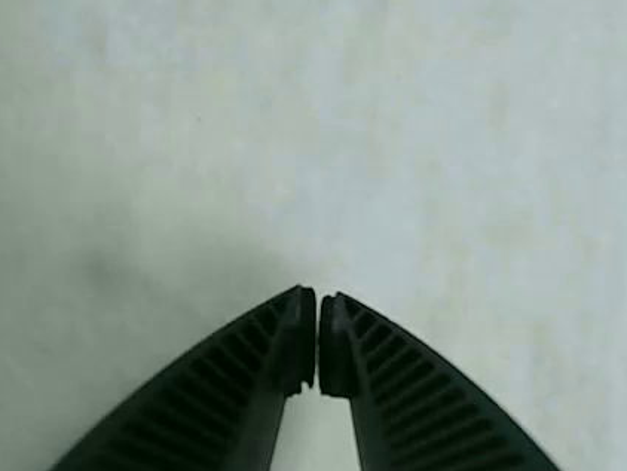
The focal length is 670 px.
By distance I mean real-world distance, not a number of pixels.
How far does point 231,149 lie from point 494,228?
63mm

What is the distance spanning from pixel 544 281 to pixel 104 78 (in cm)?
11.0

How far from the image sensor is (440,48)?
0.16 metres

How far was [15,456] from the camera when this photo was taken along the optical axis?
0.476 ft

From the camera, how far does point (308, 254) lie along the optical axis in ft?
0.50

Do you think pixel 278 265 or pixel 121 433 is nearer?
pixel 121 433

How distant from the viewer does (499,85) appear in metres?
0.16

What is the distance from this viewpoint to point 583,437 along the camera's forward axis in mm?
151

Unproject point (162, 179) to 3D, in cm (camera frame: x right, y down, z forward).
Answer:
(-3.3, -1.3, 15.1)

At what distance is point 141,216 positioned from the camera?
0.492 feet

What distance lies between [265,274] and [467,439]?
71 millimetres

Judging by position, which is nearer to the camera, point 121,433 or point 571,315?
point 121,433

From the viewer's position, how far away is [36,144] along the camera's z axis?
5.86 inches

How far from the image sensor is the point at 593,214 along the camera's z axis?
0.16 metres

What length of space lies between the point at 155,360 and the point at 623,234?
0.358 ft

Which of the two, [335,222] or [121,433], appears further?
[335,222]

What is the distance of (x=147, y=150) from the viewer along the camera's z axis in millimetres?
151

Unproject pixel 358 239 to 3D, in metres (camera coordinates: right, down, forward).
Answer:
(0.010, 0.001, 0.151)

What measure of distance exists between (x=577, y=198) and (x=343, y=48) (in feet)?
0.21

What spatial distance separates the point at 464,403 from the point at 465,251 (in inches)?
2.49

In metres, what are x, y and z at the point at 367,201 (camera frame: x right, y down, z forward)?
(0.012, -0.008, 0.153)
